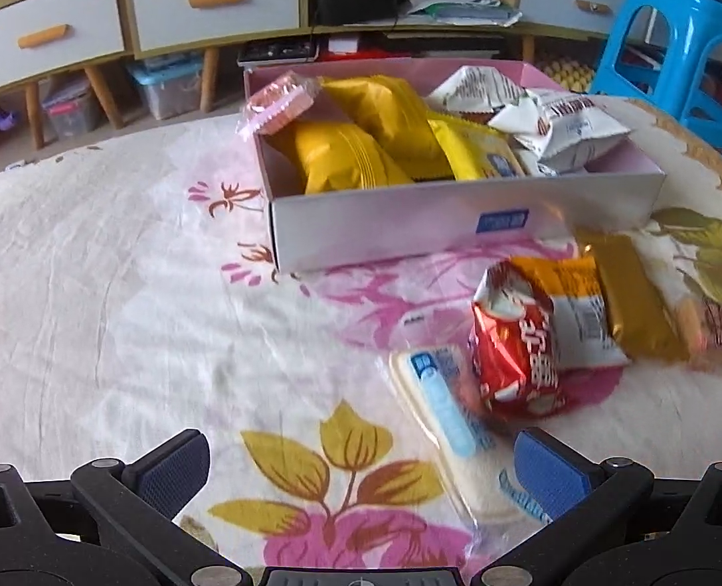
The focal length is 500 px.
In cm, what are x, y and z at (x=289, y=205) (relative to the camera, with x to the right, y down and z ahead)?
(-3.3, -4.1, 22.7)

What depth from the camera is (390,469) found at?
18.8cm

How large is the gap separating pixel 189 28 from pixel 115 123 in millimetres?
305

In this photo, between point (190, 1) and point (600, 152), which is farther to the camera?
point (190, 1)

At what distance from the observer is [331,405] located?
8.22 inches

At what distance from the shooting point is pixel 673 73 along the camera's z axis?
89.2cm

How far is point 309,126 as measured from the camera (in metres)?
0.29

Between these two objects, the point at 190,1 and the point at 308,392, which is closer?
the point at 308,392

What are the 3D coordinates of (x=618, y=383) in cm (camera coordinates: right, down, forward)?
(12.3, 4.2, 21.1)

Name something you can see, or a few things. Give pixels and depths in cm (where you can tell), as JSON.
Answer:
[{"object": "red bag", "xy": [515, 358], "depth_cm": 18.4}, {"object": "pink cookie pack", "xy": [281, 104], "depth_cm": 26.2}, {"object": "clear cracker pack", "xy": [449, 418]}, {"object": "blue plastic stool", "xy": [689, 48], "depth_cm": 83.0}, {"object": "cloth-covered table", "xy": [64, 319], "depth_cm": 23.8}, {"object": "gold bar", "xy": [635, 299], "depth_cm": 23.5}]

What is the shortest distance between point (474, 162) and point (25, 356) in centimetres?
27.4

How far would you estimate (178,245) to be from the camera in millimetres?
281

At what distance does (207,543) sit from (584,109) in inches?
12.57

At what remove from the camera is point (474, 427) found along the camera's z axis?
173 mm

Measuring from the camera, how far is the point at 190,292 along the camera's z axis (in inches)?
9.99

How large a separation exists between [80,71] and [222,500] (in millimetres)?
1198

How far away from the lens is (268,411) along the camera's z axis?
0.677ft

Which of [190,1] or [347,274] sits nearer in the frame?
[347,274]
